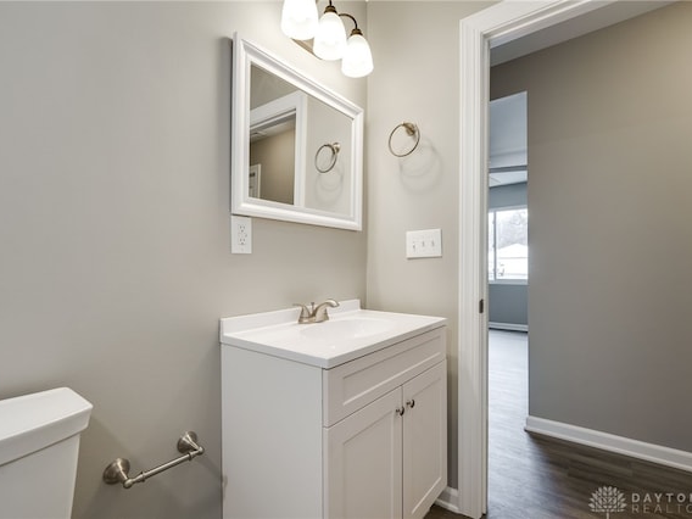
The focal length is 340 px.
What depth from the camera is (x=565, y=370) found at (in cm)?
220

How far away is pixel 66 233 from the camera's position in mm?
823

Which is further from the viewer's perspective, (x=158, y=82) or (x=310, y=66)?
(x=310, y=66)

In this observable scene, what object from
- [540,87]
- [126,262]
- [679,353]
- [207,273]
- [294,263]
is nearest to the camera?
[126,262]

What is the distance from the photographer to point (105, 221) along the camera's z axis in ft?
2.92

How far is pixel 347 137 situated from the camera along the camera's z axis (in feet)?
5.59

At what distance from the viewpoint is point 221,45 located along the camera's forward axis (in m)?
1.16

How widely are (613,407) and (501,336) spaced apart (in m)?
3.32

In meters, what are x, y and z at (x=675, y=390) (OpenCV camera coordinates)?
(1.76, 0.70, 1.90)

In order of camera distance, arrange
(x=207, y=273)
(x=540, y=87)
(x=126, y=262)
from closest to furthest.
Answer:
(x=126, y=262) → (x=207, y=273) → (x=540, y=87)

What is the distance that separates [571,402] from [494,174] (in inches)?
147

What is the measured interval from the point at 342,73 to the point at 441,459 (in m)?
1.77

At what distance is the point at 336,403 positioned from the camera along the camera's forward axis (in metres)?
0.90

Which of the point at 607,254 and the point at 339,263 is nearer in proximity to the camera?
the point at 339,263

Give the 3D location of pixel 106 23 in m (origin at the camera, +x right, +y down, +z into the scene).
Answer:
(-0.64, -0.63, 0.90)

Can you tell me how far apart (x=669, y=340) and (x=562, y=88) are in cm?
160

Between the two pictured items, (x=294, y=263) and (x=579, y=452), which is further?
(x=579, y=452)

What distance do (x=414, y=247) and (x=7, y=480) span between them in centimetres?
147

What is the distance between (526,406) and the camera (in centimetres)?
262

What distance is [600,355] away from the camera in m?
2.10

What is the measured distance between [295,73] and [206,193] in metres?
0.64

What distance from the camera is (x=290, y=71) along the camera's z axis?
1.36 metres

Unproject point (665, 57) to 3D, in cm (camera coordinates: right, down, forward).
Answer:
(175, -110, 194)
